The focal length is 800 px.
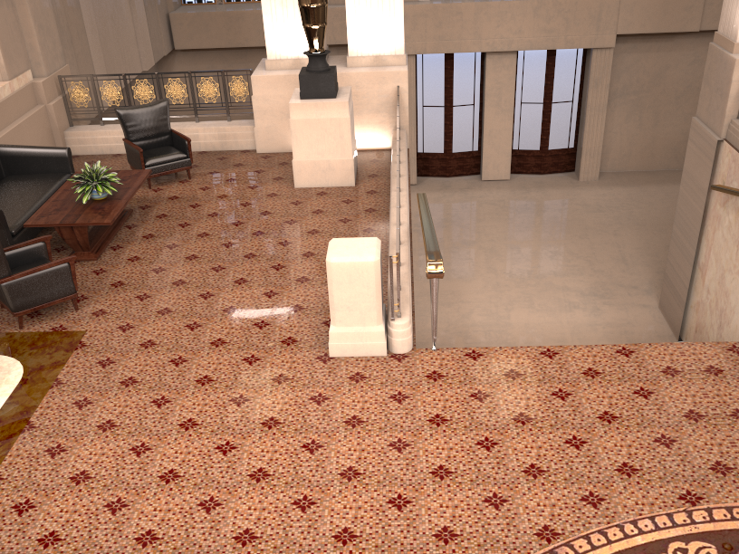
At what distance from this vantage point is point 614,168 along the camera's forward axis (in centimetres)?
1817

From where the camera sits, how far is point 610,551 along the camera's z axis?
419 cm

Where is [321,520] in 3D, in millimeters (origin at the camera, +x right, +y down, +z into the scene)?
(-276, 1403, 4493)

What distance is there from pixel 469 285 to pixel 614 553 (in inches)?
373

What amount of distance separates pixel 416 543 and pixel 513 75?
46.1 ft

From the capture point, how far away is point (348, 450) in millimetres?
5060

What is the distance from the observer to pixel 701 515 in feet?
14.4

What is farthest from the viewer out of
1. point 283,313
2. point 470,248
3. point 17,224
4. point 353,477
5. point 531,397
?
point 470,248

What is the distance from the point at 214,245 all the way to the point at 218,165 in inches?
98.4

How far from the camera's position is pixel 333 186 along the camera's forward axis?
9411 millimetres

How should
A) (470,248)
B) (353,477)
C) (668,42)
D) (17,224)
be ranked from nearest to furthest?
(353,477) → (17,224) → (470,248) → (668,42)

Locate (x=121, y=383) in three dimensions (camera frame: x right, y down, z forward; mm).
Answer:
(-1839, 790, 5888)

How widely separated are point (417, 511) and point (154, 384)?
2366mm

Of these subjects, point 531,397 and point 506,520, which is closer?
point 506,520

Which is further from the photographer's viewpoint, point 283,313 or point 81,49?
point 81,49

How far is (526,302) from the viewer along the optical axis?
1293 cm

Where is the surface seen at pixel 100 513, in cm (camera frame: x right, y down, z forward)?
(-160, 140, 462)

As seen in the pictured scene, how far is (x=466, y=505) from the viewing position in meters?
4.55

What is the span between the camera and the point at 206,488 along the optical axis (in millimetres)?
4788

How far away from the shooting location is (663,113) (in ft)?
57.8

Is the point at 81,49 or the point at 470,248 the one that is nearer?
the point at 81,49

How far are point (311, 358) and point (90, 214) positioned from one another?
3.01 metres

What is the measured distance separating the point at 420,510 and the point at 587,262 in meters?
10.3
